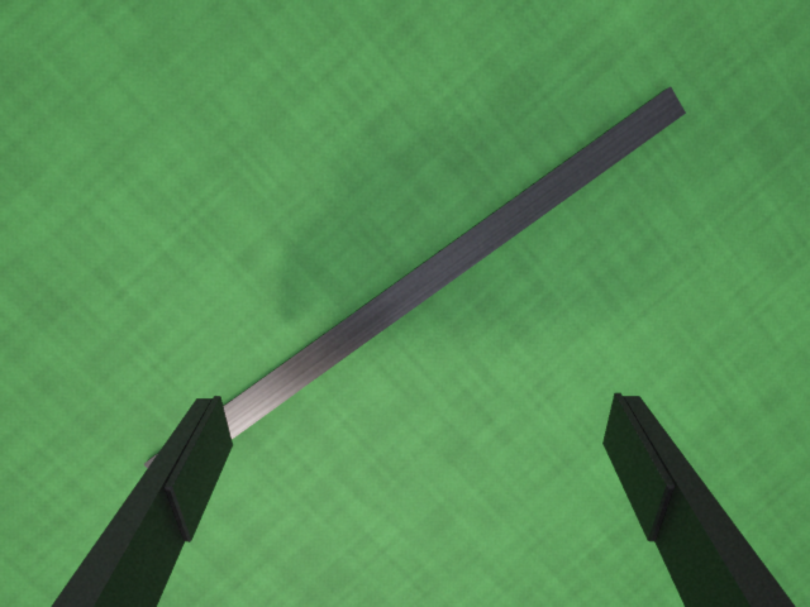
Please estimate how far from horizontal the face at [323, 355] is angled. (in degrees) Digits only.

0

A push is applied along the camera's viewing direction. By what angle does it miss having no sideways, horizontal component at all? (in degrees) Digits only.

9

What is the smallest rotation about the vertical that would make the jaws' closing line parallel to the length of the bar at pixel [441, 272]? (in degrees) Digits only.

35

